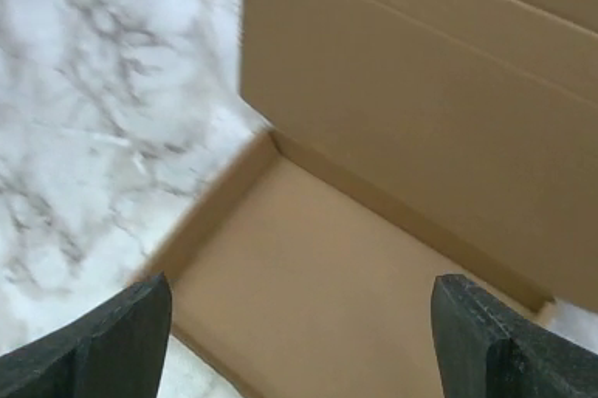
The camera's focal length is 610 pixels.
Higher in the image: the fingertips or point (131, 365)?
The fingertips
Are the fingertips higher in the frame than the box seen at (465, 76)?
No
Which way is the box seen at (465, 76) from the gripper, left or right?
Right
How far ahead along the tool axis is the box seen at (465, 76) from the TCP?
About 140 millimeters
